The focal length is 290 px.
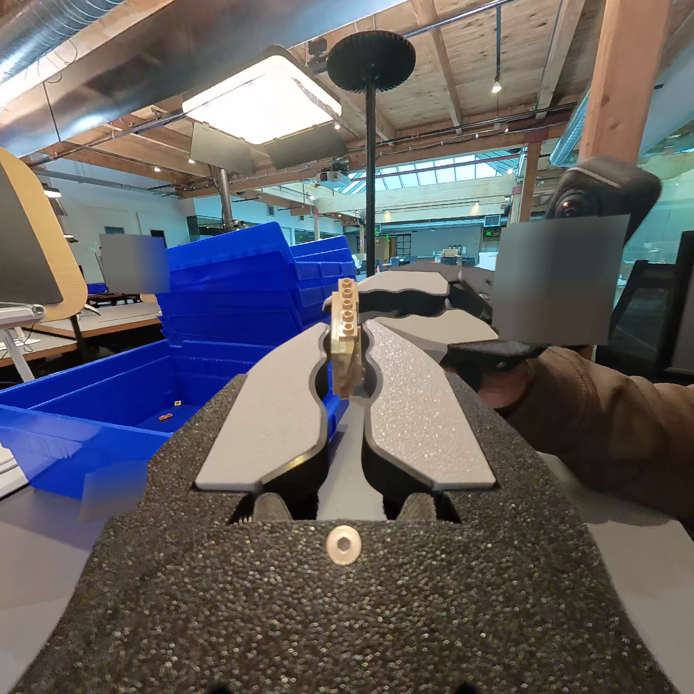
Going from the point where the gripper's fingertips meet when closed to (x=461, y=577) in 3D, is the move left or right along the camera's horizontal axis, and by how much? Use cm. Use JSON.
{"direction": "right", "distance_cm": 1.9}

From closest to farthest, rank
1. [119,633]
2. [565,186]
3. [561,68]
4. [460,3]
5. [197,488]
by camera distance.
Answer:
1. [119,633]
2. [197,488]
3. [565,186]
4. [460,3]
5. [561,68]

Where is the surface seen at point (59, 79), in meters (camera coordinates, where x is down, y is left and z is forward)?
(-2.688, 2.892, 2.924)

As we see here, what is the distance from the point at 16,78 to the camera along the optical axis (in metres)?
2.743

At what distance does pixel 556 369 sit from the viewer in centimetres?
22.7

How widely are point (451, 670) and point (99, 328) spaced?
1.837m

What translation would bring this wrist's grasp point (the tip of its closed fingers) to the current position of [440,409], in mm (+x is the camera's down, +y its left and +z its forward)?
(27, -27, -63)

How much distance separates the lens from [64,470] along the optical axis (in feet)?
0.859

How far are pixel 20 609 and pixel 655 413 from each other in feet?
1.547

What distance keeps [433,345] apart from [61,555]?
12.69 inches

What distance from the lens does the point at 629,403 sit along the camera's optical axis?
0.746 feet

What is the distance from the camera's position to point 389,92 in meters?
4.286

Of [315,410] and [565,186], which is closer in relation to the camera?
[315,410]

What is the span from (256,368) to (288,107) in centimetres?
70.9

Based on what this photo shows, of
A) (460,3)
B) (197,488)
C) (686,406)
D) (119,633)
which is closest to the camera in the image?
(119,633)

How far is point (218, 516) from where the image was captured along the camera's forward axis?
0.058 metres

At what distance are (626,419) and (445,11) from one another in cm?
436.0

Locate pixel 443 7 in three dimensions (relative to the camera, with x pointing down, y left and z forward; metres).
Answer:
(-3.315, -0.940, 2.842)

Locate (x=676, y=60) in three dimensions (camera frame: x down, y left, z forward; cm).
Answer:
(-307.6, -353.8, 312.6)

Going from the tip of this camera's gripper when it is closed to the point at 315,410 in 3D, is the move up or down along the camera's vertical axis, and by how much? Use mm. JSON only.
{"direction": "down", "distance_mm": 27}

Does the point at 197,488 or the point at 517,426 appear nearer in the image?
the point at 197,488

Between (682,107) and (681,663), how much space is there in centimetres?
508.1

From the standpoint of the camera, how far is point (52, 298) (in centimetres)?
40.5

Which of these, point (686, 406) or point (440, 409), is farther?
point (686, 406)

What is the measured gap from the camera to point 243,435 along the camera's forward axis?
0.074 meters

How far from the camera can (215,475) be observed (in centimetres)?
6.5

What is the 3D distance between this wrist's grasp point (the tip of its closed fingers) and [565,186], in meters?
0.148
